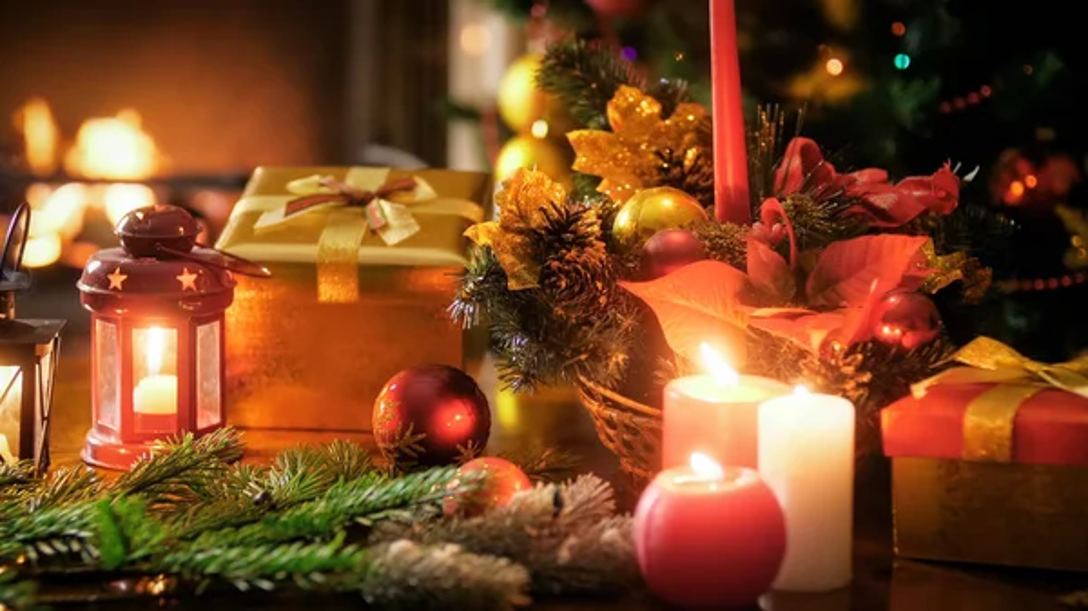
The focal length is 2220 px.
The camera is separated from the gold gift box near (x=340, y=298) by 151 centimeters.
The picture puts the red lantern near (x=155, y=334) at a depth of 143 centimeters.
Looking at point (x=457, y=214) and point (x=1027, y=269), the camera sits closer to point (x=457, y=214).
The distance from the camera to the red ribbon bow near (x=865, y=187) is 140 centimeters.
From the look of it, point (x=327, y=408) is 153 centimeters from the camera.
